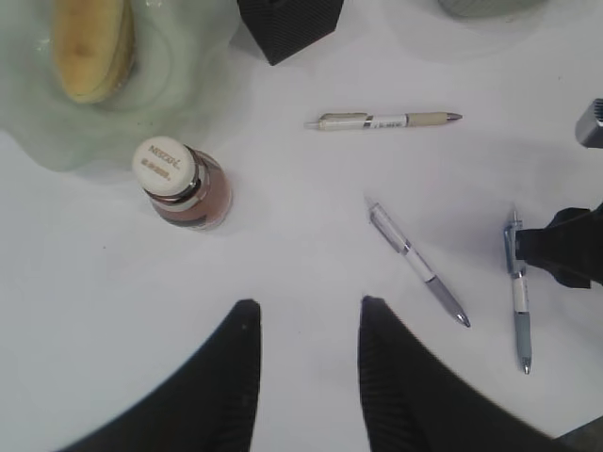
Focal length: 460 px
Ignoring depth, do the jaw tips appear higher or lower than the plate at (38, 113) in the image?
lower
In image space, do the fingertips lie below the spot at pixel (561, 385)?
no
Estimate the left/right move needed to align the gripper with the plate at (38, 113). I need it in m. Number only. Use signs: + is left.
0.222
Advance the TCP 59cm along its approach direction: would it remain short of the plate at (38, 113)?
no
